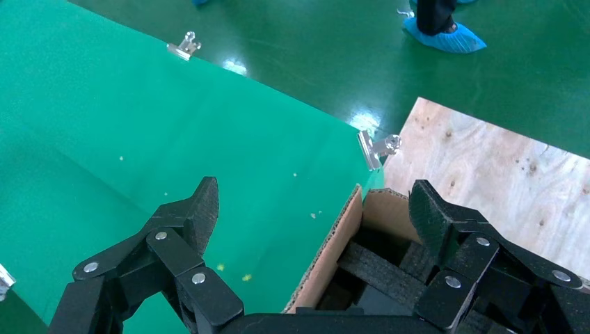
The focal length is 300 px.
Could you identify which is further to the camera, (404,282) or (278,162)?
(278,162)

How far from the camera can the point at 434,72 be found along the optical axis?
869 millimetres

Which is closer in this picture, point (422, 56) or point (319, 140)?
point (319, 140)

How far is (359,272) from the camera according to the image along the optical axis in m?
0.44

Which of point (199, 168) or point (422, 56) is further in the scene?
point (422, 56)

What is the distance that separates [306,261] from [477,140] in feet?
1.76

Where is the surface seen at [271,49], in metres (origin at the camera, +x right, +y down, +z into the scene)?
(-0.086, -0.412, 1.029)

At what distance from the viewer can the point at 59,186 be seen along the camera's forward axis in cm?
68.8

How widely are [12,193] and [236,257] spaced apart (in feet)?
1.94

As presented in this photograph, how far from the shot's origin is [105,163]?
0.69m

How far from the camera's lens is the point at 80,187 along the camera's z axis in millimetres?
673

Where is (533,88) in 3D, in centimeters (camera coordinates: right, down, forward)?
(62.1, -21.6, 78.8)

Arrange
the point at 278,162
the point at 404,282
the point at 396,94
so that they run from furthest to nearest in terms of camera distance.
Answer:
the point at 396,94 → the point at 278,162 → the point at 404,282

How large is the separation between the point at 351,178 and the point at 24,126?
2.837 feet

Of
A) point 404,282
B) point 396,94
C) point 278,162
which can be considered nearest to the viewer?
point 404,282

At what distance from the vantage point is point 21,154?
752 millimetres

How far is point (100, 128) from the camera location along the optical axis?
29.06 inches

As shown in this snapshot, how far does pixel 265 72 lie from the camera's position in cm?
100.9

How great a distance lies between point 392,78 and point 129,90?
0.72 meters

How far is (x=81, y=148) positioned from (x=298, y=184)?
1.842ft

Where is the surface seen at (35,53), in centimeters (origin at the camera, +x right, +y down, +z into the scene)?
(-78.7, -35.3, 90.5)

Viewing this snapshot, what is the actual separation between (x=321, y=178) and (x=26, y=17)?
1135mm

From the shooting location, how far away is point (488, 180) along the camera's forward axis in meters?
0.70
